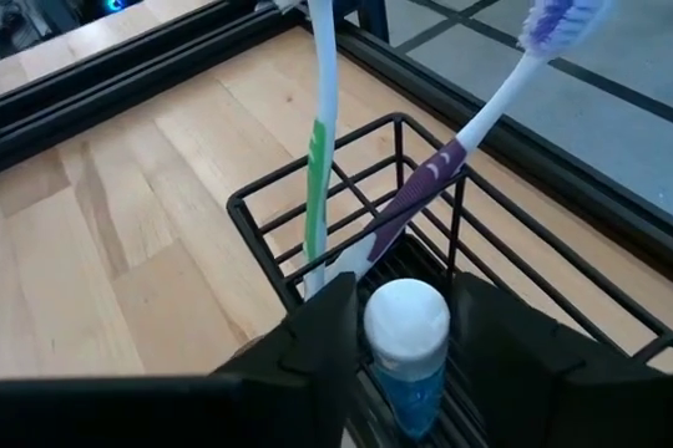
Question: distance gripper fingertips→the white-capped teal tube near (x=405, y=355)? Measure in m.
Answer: 0.017

